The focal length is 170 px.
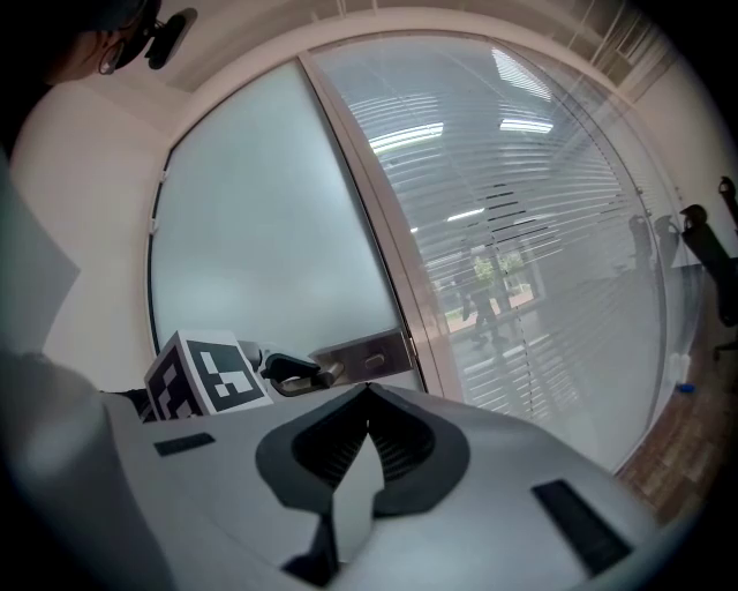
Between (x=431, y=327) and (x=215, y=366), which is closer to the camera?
(x=215, y=366)

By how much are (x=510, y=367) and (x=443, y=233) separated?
11.47 inches

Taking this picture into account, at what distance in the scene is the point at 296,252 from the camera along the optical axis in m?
0.34

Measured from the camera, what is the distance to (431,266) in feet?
0.97

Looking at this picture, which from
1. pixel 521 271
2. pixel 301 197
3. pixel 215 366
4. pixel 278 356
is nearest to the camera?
pixel 215 366

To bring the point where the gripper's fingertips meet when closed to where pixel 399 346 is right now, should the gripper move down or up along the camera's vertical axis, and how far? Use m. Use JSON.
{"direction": "down", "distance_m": 0.030}

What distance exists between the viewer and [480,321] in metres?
0.28

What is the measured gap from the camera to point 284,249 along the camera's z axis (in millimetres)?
350

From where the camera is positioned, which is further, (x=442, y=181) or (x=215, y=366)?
(x=442, y=181)

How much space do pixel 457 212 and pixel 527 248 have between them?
6.51 inches

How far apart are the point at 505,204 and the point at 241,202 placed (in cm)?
63.7

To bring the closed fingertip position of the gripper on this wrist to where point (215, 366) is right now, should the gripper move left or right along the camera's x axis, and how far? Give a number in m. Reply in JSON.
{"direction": "left", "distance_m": 0.102}

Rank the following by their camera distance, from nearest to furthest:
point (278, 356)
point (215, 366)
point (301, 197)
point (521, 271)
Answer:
point (215, 366)
point (278, 356)
point (521, 271)
point (301, 197)

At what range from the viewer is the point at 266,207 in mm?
362

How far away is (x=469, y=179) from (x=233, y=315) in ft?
2.02

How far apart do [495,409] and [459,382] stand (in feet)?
0.40

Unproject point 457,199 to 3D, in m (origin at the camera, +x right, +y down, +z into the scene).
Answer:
(0.175, -0.194, 0.293)

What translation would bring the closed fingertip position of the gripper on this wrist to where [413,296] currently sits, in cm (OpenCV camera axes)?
(8.3, -5.6, 17.8)

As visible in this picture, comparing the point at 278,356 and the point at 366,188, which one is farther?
the point at 366,188

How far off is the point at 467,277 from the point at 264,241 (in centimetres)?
43.5

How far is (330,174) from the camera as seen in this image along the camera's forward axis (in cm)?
33.9

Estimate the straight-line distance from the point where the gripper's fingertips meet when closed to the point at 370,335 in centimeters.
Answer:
21.0

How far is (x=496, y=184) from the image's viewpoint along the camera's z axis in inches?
11.08

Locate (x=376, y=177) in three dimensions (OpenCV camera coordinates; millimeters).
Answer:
(17, -240, 305)

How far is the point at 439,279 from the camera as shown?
29.5 cm

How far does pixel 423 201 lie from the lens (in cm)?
30.2

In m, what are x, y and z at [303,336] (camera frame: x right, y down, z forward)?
(-0.130, 0.078, 0.338)
